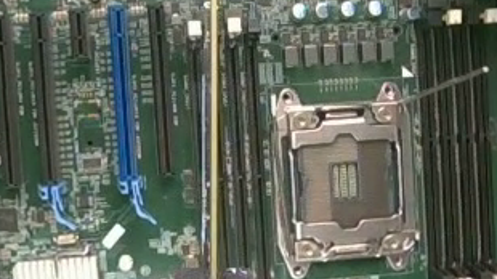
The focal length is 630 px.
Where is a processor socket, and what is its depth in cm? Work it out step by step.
Pixel: (343, 156)
Edge pixels: (339, 105), (348, 258)
Apparent size = √((348 − 339)² + (258 − 105)²) = 153 px
Real size ≈ 8.3 cm
Distance = focal length × real size ÷ apparent size = 630 × 8.3 ÷ 153 = 34.2 cm
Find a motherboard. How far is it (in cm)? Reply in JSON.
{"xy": [358, 193], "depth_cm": 33.9}
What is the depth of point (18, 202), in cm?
33.4
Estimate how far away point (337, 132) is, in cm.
33.5
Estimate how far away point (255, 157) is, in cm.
33.6
